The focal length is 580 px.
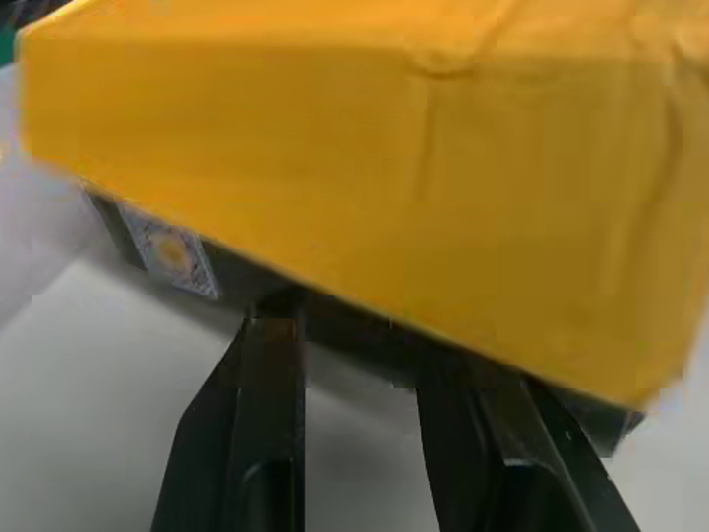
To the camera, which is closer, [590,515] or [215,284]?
[590,515]

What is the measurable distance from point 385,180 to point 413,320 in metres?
0.018

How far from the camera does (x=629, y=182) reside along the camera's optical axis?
0.061 meters

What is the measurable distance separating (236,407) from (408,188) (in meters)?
0.032

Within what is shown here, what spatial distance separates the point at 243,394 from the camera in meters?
0.067

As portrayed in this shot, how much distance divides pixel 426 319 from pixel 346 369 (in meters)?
0.053

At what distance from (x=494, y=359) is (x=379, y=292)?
0.053 feet

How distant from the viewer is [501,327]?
67mm

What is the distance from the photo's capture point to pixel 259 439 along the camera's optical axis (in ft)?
0.201

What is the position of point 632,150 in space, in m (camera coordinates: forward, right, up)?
(0.060, 0.028, 0.012)

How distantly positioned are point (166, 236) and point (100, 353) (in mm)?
34

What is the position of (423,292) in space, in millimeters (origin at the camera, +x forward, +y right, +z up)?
(68, 8, -3)

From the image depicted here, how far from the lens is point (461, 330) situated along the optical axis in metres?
0.069

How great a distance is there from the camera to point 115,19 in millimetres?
94

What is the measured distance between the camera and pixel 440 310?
0.068 meters

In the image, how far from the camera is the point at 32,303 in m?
0.150

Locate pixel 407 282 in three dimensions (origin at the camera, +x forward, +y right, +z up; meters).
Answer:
(0.068, 0.006, -0.002)

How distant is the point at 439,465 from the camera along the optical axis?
0.078m

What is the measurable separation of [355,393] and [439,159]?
0.204 ft
